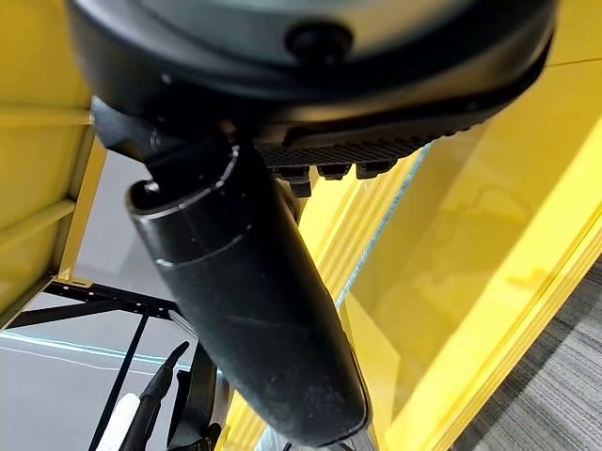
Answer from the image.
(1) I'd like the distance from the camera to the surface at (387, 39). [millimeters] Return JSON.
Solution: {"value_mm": 47}
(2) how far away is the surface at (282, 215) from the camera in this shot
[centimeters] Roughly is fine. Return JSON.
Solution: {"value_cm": 7}
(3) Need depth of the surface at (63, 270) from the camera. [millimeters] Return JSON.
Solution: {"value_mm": 666}
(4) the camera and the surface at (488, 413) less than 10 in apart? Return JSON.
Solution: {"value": false}
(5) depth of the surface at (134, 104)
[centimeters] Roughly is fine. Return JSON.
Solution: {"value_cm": 5}
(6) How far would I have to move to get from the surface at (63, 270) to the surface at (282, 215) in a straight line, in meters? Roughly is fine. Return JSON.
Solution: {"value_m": 0.82}
